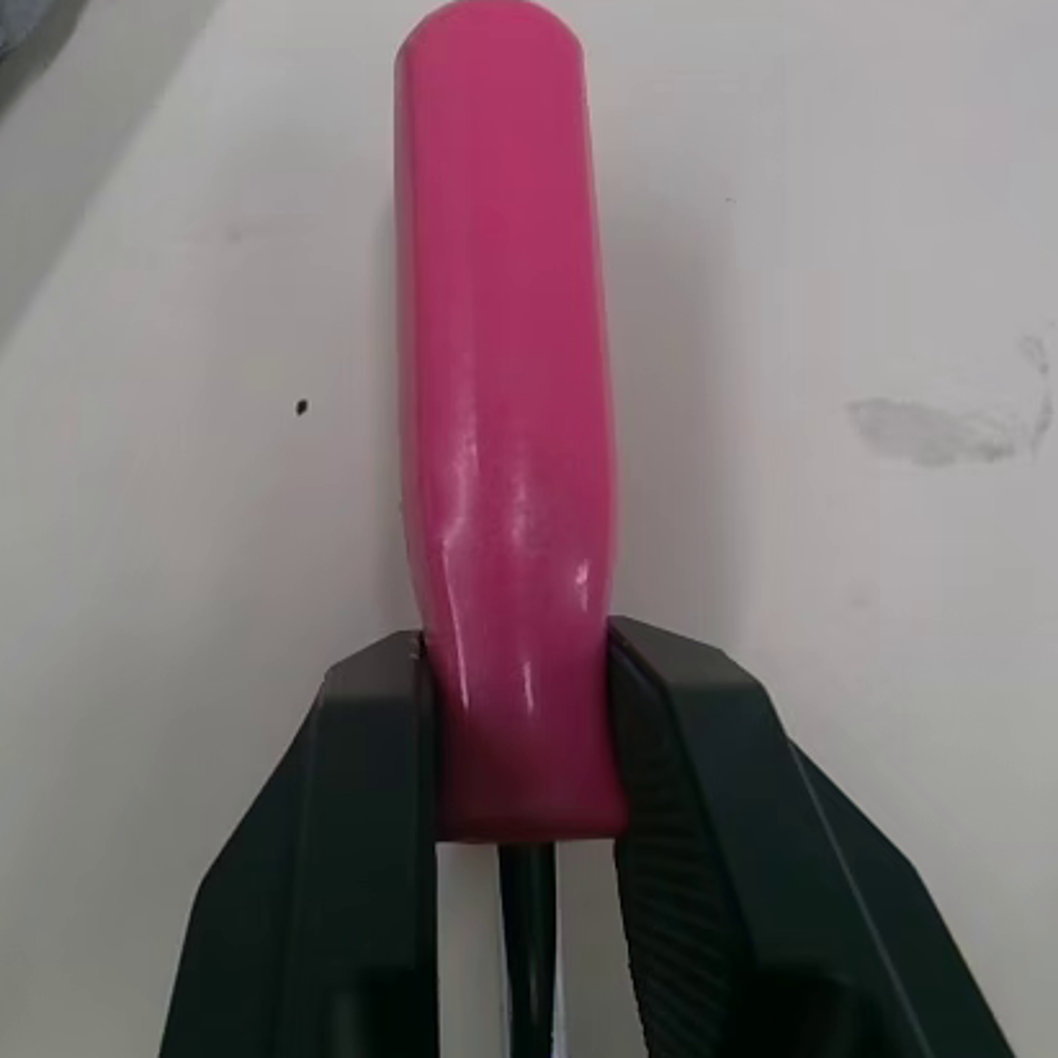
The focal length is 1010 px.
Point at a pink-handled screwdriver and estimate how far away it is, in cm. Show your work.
Location: (500, 328)
Opposite edges: (414, 589), (605, 582)
Size in the image = √((605 - 414)² + (589 - 582)²) = 191 px
Real size ≈ 1.8 cm
Depth = focal length × real size / size in the image = 1010 × 1.8 / 191 = 9.5 cm
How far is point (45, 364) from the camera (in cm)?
12.7
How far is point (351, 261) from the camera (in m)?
0.13
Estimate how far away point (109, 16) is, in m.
0.15
